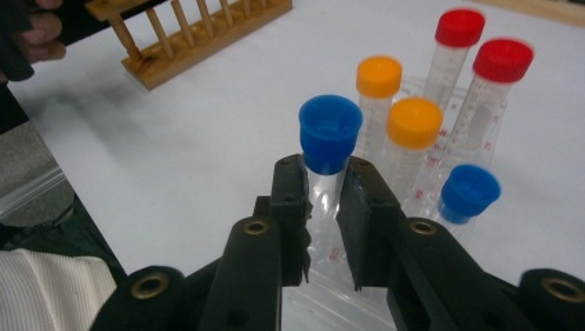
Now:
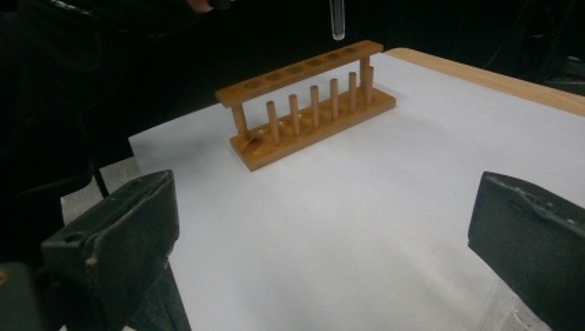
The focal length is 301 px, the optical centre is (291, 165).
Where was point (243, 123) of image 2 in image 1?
[129, 40]
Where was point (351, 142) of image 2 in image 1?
[249, 48]
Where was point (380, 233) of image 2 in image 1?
[276, 124]
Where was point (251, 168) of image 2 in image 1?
[149, 87]
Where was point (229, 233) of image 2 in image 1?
[132, 150]
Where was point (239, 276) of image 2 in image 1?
[145, 184]
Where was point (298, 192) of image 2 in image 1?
[199, 102]
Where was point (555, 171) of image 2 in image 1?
[427, 48]
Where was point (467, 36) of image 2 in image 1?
out of view
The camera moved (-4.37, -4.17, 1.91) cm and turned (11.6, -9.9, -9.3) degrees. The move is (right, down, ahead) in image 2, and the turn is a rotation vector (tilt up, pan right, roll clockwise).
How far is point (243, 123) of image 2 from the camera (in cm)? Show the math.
Match in image 1: (129, 40)
Lens distortion: small
Without the rotation = (129, 40) rotated by (-11.6, 9.9, 9.3) degrees = (213, 95)
Shift in x = 213 - 243 = -30 px
Pixels from centre = 213 - 291 = -78 px
Depth = (focal length * move right - pixels from centre * move ahead) / shift = (301 * (-4.37) - (-78) * 1.91) / (-30) = (-1315.37 - (-148.98)) / (-30) = -1166.39 / (-30) = 38.9 cm
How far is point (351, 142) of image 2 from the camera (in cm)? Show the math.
Match in image 1: (249, 48)
Lens distortion: small
Without the rotation = (249, 48) rotated by (-11.6, 9.9, 9.3) degrees = (316, 113)
Shift in x = 316 - 351 = -35 px
Pixels from centre = 316 - 291 = 25 px
Depth = (focal length * move right - pixels from centre * move ahead) / shift = (301 * (-4.37) - 25 * 1.91) / (-35) = (-1315.37 - 47.75) / (-35) = -1363.12 / (-35) = 38.9 cm
